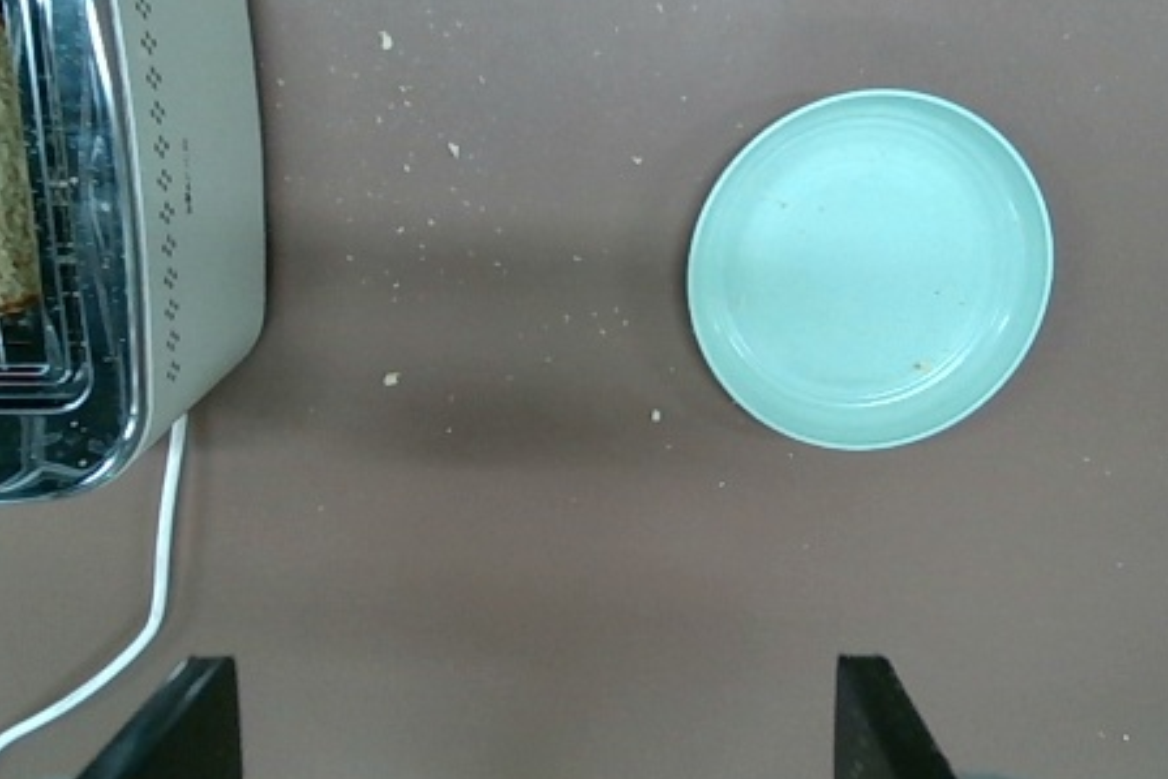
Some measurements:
Let's figure out how wide the pale green plate is. Tell me briefly. Measured across, the pale green plate comes to 19.9 cm.
